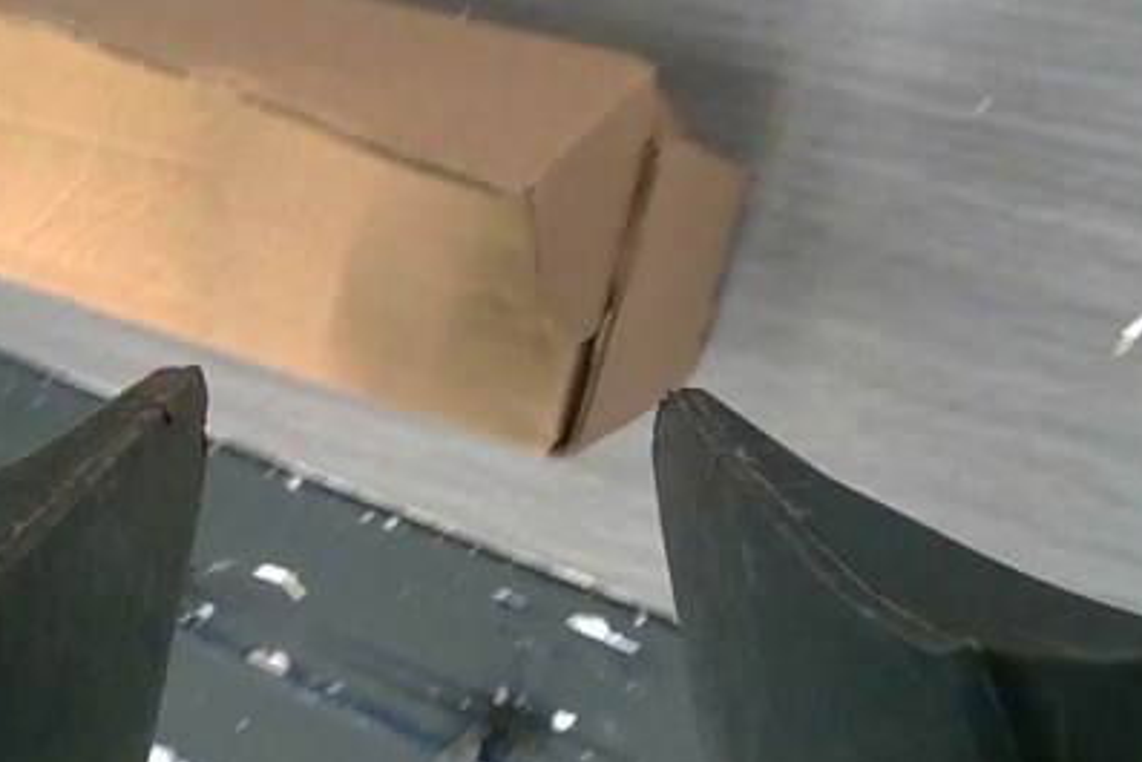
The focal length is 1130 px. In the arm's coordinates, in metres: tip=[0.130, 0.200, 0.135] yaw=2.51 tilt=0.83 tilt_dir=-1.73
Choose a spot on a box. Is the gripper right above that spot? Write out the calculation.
Box: at (447, 217)
Spot straight below the gripper: (494, 371)
Error right in the picture: about -0.005 m
Error up in the picture: about 0.024 m
Picture right, in the arm's axes = (cos(yaw), sin(yaw)) = (cos(2.51), sin(2.51)) = (-0.807, 0.590)
Picture up, in the arm's axes = (-sin(yaw), cos(yaw)) = (-0.590, -0.807)
Move = error right * picture right + error up * picture up = -0.005 * (-0.807, 0.590) + 0.024 * (-0.590, -0.807) = (-0.010, -0.022) m
Target = tip + move = (0.130, 0.200) + (-0.010, -0.022) = (0.120, 0.178) m
Length of the move = sqrt((-0.010)^2 + (-0.022)^2) = 0.024 m
Lined up (within 0.02 m)? 0.024 >= 0.02, so no
